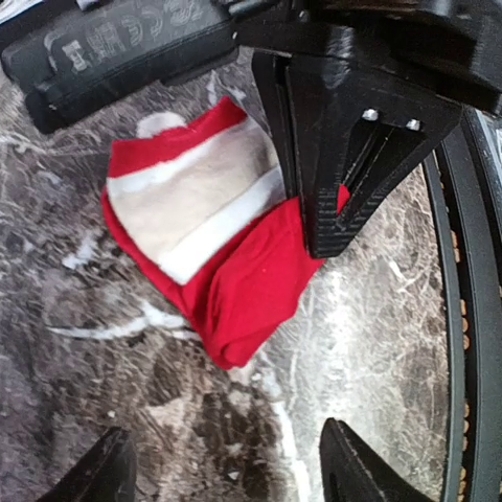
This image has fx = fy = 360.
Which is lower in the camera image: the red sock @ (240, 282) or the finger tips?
the finger tips
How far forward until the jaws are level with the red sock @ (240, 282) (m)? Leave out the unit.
0.043
